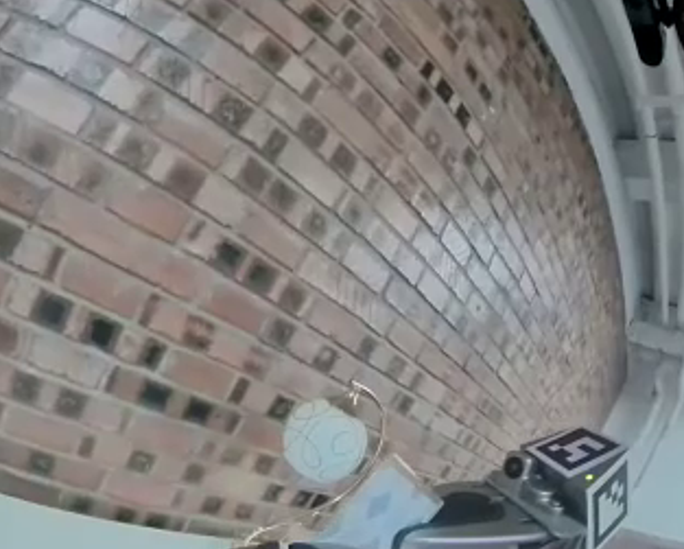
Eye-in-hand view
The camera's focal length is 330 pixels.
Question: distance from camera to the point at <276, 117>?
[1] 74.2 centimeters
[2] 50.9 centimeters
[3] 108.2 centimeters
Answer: [2]

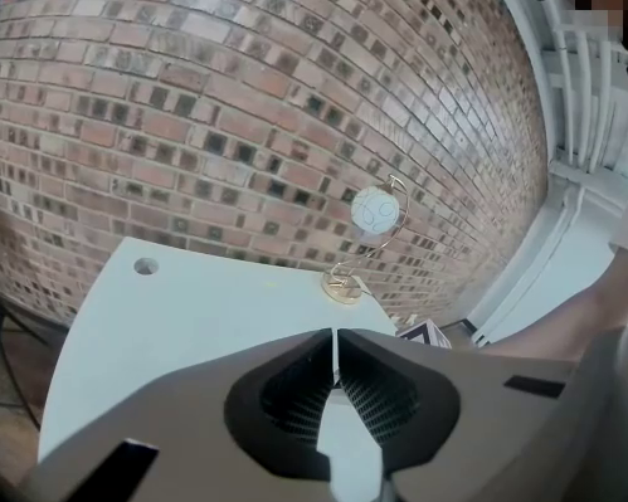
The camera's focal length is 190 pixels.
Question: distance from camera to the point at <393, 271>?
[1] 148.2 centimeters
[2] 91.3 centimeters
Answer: [2]

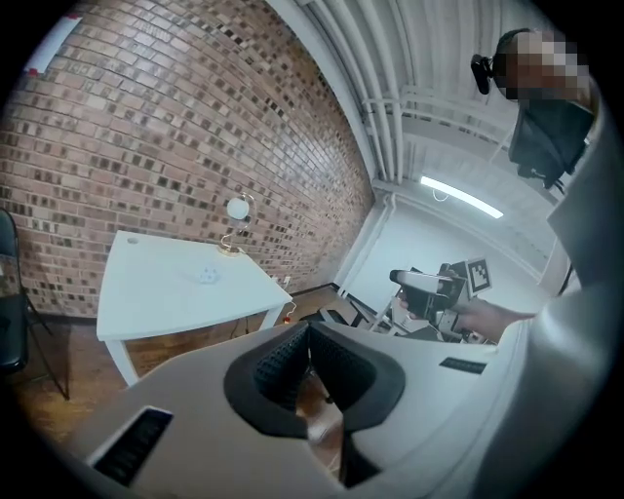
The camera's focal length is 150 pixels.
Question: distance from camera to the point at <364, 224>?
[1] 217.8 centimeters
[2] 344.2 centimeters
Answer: [2]

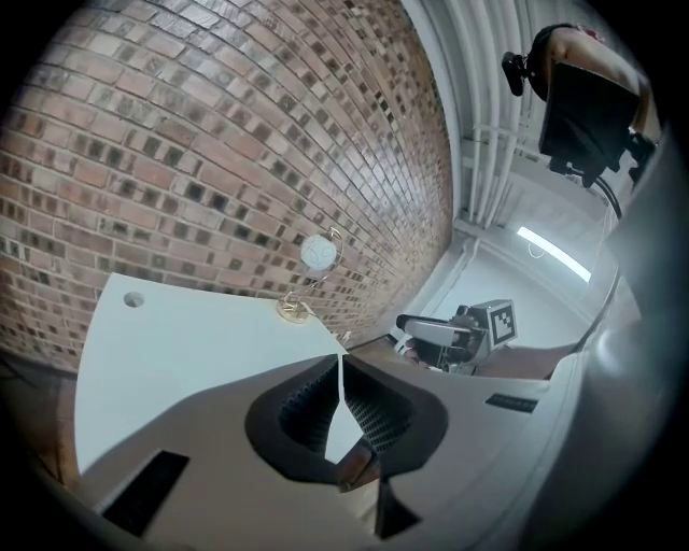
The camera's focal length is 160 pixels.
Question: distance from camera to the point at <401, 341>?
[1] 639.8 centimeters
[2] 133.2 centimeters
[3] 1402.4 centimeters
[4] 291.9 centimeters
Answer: [4]

